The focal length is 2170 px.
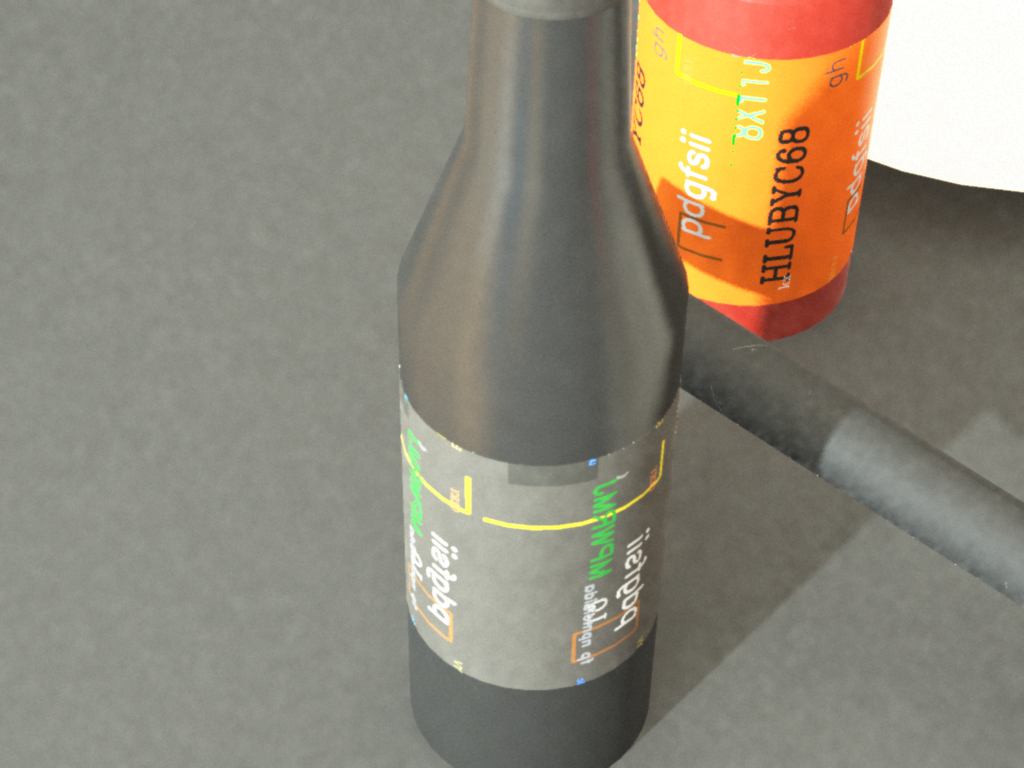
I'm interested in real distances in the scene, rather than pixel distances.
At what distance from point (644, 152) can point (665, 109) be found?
0.073 ft

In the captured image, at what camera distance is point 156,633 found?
555mm

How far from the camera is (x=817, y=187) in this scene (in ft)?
1.96

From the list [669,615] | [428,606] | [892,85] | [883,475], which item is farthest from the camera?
[892,85]

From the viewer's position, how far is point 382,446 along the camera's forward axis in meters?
0.60

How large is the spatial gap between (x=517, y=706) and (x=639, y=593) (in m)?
0.04

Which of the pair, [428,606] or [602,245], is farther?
[428,606]

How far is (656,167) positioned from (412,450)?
172 mm

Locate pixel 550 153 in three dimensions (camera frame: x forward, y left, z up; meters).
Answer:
(0.402, -0.007, 0.043)

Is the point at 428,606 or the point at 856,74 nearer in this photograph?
the point at 428,606

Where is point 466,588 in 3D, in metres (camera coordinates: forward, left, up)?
(0.475, 0.010, -0.045)

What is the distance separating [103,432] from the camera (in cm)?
60.4

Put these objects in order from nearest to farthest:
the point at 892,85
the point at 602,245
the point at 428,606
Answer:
the point at 602,245, the point at 428,606, the point at 892,85

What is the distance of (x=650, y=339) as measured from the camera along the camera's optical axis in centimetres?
43.0

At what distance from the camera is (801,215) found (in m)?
0.60

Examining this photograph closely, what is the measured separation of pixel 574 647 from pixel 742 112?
0.17 meters

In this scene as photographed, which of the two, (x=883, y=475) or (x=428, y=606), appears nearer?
(x=428, y=606)

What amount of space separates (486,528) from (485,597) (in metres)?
0.02

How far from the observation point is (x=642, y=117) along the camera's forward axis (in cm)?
60.3

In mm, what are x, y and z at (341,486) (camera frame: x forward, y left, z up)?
(591, 46, -28)

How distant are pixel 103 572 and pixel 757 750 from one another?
0.18 m

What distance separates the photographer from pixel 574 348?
1.384 feet

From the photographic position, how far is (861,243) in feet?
2.18
